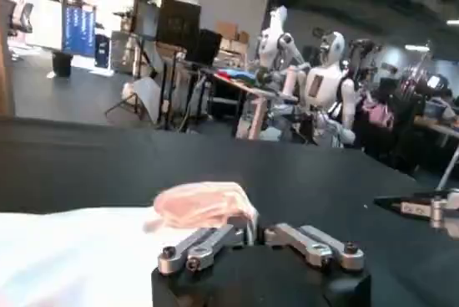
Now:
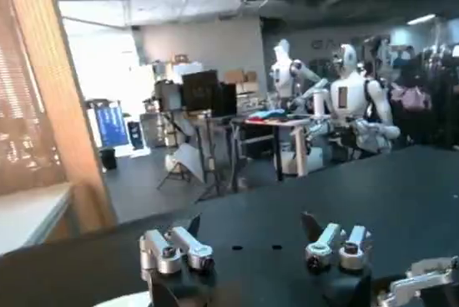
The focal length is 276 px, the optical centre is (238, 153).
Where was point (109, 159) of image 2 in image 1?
[63, 65]
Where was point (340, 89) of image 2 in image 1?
[316, 76]
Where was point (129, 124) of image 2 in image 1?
[98, 36]
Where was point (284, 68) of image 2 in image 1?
[273, 36]
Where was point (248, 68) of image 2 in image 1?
[243, 27]
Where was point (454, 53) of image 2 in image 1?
[429, 83]
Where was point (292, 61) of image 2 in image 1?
[283, 33]
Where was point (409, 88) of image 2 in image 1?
[380, 103]
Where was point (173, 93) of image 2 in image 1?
[150, 16]
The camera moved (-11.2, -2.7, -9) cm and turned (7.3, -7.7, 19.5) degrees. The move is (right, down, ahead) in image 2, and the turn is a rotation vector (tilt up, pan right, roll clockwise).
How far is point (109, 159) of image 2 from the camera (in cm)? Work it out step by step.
In image 1: (63, 65)
Lens distortion: small
Without the rotation = (63, 65) rotated by (-7.3, 7.7, -19.5) degrees = (102, 158)
Shift in x = 102 - 109 = -7 px, too small to triangulate
Estimated depth ≈ 518.5 cm
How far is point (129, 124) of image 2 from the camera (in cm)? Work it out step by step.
In image 1: (98, 36)
Lens distortion: small
Without the rotation = (98, 36) rotated by (-7.3, 7.7, -19.5) degrees = (123, 122)
Shift in x = 123 - 129 = -6 px, too small to triangulate
Estimated depth ≈ 644.6 cm
